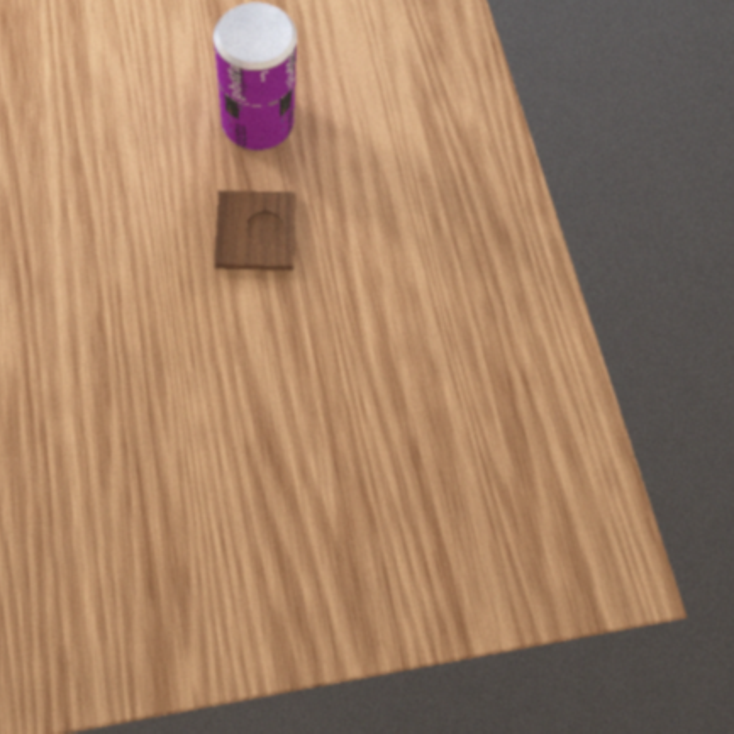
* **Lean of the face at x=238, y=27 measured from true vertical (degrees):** 90 deg
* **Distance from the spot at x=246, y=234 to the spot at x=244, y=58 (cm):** 14.8 cm
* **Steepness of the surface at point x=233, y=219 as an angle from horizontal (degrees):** 0 deg
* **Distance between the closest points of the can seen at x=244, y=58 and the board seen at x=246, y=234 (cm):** 4.4 cm
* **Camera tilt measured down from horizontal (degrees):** 70 deg
